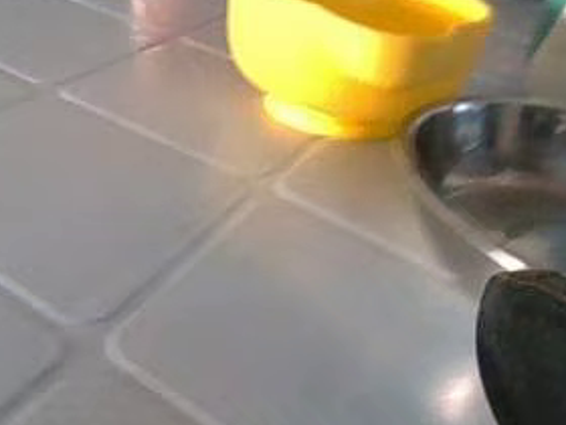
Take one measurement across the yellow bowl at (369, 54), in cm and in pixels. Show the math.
Actual span ≈ 9.6 cm
Edges: (229, 8), (461, 85)
Span in the image = √((461 - 229)² + (85 - 8)²) = 244 px
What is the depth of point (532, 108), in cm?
31.0
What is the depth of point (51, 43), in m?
0.396
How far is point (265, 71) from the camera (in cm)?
32.6
